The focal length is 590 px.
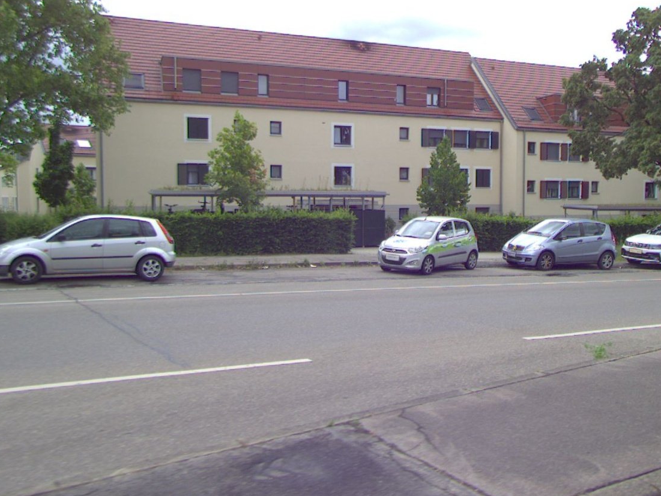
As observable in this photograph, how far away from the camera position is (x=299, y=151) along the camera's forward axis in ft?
131

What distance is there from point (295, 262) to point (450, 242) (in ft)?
15.2

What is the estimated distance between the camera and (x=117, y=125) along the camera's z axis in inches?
1429

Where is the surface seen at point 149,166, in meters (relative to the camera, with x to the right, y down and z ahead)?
(-11.10, -4.89, 37.06)

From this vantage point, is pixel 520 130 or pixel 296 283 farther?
pixel 520 130

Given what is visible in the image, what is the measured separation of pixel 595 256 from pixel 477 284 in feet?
27.4

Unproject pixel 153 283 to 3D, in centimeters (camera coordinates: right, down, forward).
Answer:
(-366, 69, 1256)

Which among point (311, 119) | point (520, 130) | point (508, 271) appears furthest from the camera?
point (520, 130)

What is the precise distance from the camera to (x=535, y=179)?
44.0 metres

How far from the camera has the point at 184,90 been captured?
37.5 m

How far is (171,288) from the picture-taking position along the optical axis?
11719 mm

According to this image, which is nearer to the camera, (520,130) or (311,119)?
(311,119)

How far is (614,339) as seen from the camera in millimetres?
7270

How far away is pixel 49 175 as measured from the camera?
42.5 meters

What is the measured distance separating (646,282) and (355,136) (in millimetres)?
29103

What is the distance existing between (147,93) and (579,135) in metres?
25.1

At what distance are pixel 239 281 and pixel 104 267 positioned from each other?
308 centimetres

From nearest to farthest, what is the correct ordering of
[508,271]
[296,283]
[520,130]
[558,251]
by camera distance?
[296,283], [508,271], [558,251], [520,130]

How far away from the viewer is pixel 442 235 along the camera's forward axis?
55.5 feet

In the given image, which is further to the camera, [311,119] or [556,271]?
[311,119]

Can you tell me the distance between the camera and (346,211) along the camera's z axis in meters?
25.4

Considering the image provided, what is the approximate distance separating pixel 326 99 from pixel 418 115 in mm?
7008

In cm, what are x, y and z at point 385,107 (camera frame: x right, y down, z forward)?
(393, -961, 4140)
